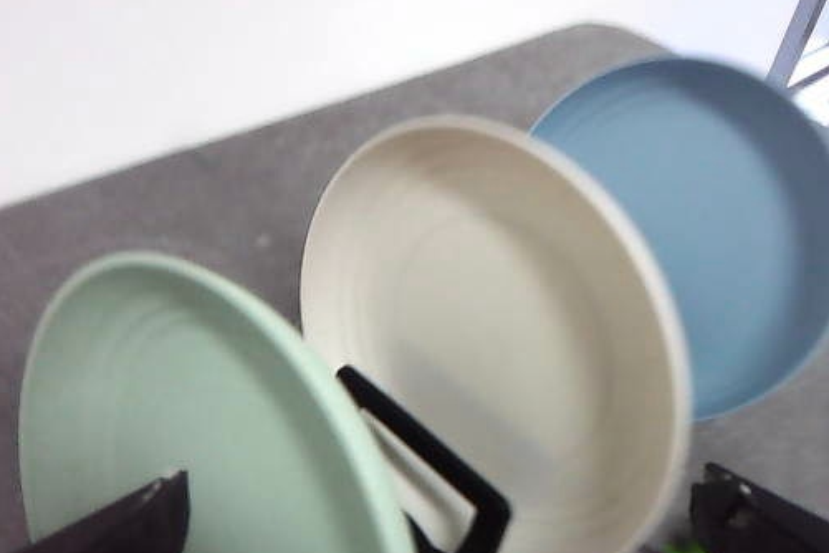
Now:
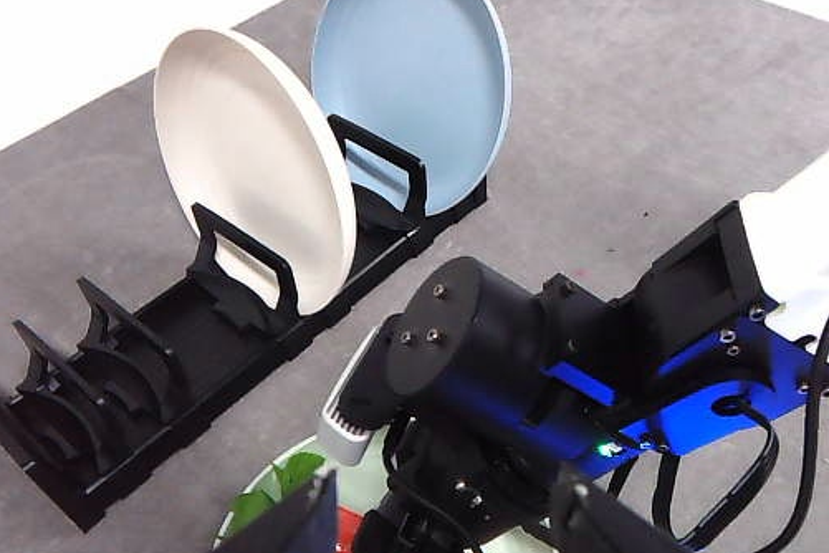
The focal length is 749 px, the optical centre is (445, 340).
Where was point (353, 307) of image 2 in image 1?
hidden
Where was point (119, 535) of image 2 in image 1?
out of view
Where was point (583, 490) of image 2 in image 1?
on the gripper
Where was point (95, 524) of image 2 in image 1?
out of view
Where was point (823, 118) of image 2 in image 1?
out of view
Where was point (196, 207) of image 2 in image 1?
[335, 371]
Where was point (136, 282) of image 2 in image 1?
hidden
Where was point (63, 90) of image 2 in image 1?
[117, 139]
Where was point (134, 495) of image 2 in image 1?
out of view
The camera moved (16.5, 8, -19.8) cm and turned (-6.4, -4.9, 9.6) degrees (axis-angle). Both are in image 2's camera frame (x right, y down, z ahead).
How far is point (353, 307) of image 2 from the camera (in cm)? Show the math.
In image 1: hidden, so can't triangulate
Depth by eye ≈ 58.9 cm
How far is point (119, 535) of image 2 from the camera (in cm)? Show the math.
In image 1: out of view, so can't triangulate
Depth by eye ≈ 47.7 cm
